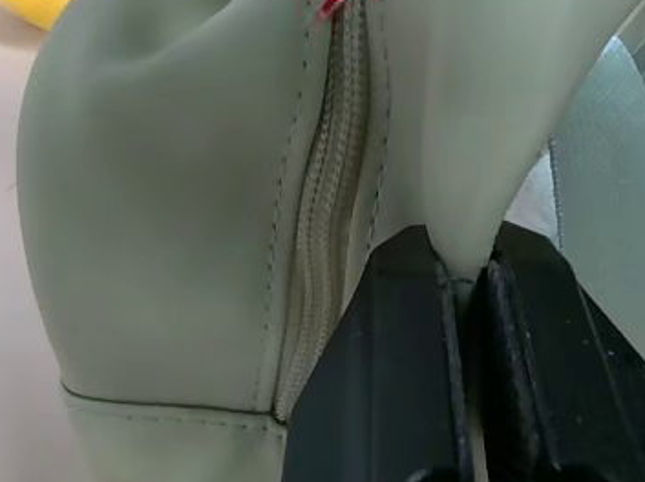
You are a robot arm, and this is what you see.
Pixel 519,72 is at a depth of 0.08m.
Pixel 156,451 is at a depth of 0.13m.
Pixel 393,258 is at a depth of 0.08m.
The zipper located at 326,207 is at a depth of 0.11m.
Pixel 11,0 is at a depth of 0.32m.
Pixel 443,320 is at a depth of 0.07m.
